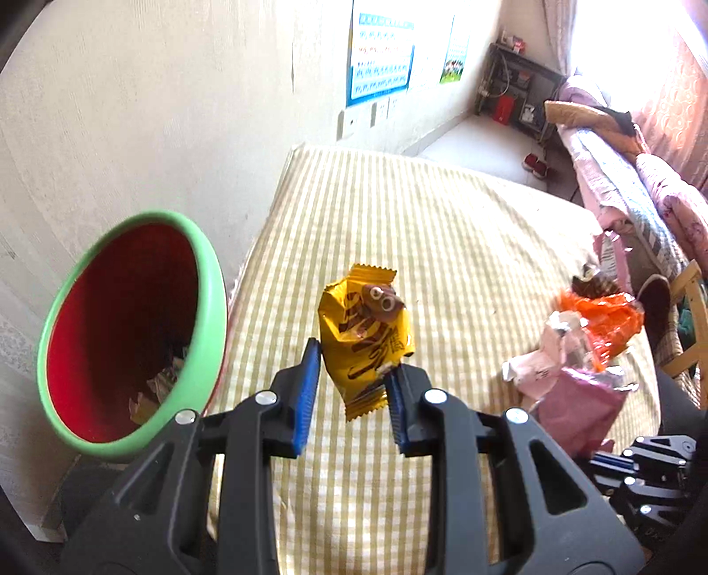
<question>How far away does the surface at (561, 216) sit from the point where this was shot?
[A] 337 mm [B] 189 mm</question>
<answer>[A]</answer>
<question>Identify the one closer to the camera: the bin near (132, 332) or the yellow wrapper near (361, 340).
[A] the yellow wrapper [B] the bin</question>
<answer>[A]</answer>
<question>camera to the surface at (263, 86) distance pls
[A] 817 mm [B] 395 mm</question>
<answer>[B]</answer>
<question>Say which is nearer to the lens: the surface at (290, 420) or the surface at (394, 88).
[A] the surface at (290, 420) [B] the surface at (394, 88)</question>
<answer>[A]</answer>
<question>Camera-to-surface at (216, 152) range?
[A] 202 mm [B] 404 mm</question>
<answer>[B]</answer>
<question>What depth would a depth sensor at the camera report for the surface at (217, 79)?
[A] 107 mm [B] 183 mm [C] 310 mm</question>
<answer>[C]</answer>
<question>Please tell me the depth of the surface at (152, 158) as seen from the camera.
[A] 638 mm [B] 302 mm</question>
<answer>[B]</answer>
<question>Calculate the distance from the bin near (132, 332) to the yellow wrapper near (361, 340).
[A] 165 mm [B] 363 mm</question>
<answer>[B]</answer>
